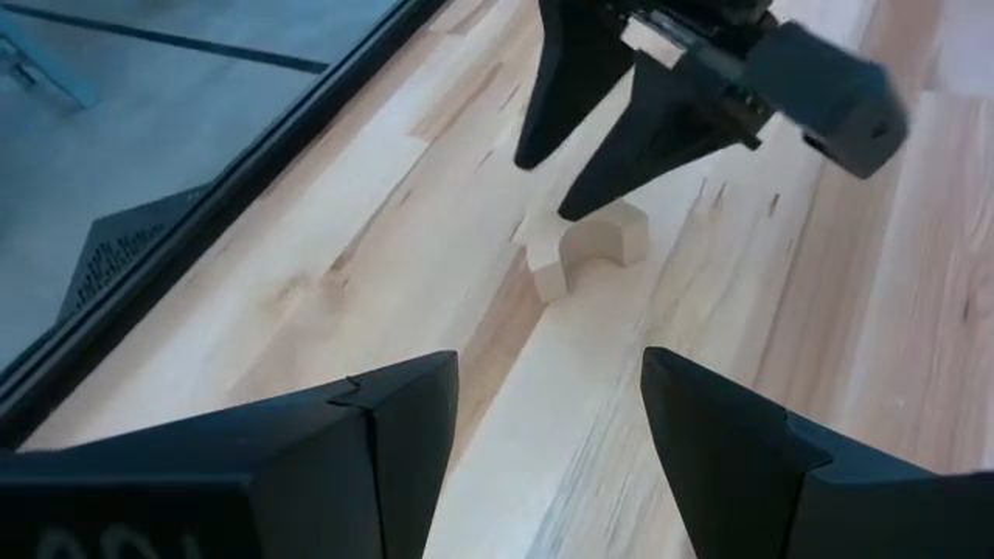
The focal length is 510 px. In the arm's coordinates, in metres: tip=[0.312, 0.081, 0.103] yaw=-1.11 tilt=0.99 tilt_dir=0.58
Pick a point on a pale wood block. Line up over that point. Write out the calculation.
Pale wood block: at (589, 252)
Where the gripper would land: (579, 499)
Offset right in the picture ≈ 0.017 m
Offset up in the picture ≈ 0.121 m
Picture right, in the arm's axes = (cos(yaw), sin(yaw)) = (cos(-1.11), sin(-1.11)) = (0.445, -0.896)
Picture up, in the arm's axes = (-sin(yaw), cos(yaw)) = (0.896, 0.445)
Move = offset right * picture right + offset up * picture up = 0.017 * (0.445, -0.896) + 0.121 * (0.896, 0.445) = (0.116, 0.039) m
Target = tip + move = (0.312, 0.081) + (0.116, 0.039) = (0.428, 0.120) m
Length of the move = sqrt(0.116^2 + 0.039^2) = 0.122 m
Lined up before moving (within 0.02 m)? 0.122 >= 0.02, so no
